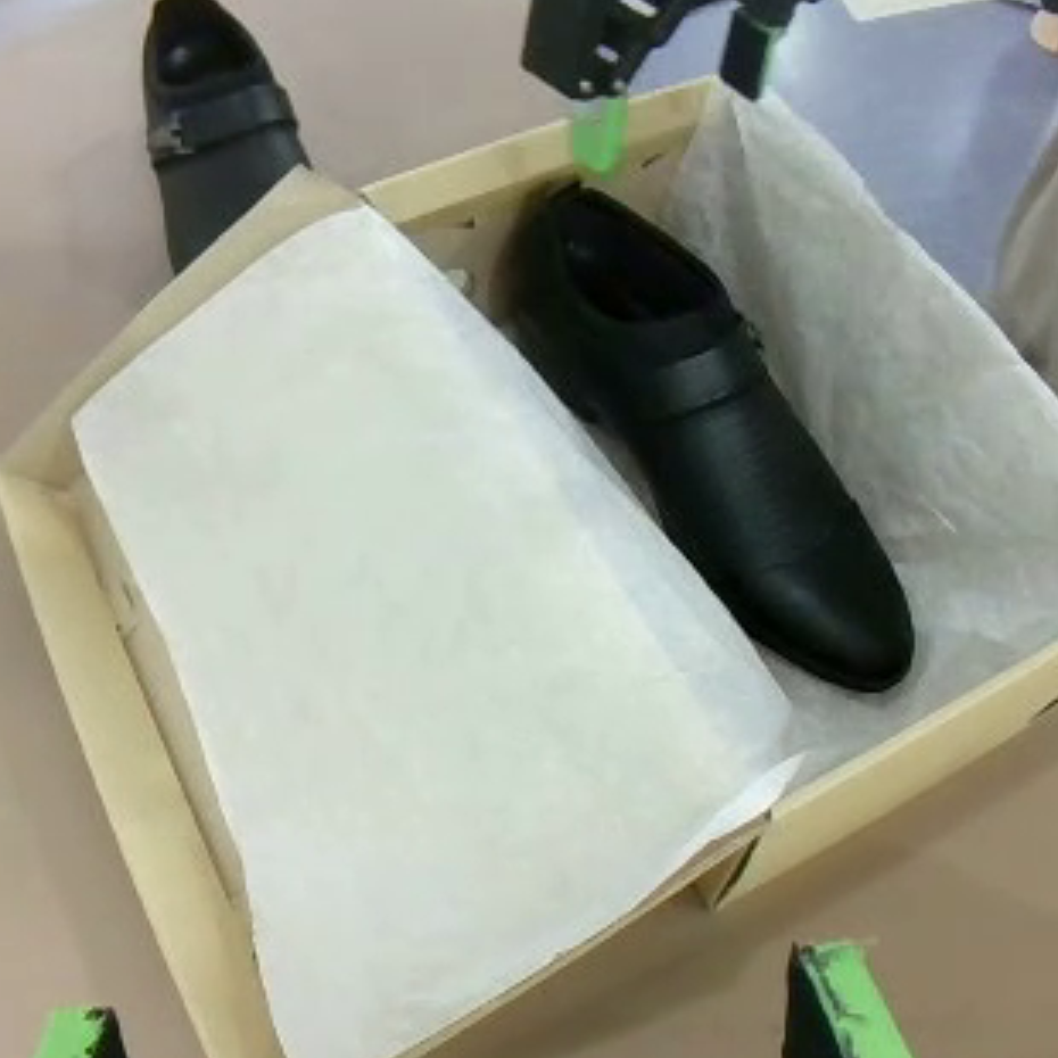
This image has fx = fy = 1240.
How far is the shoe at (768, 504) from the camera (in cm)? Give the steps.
Real span ≈ 24.7 cm
Endpoints: (539, 209), (903, 678)
Span in pixels = √((903 − 539)² + (678 − 209)²) = 594 px
Distance = focal length × real span ÷ span in pixels = 1240 × 24.7 ÷ 594 = 51.6 cm
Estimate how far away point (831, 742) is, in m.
0.484
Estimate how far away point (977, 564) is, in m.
0.481
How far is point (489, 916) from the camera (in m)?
0.386
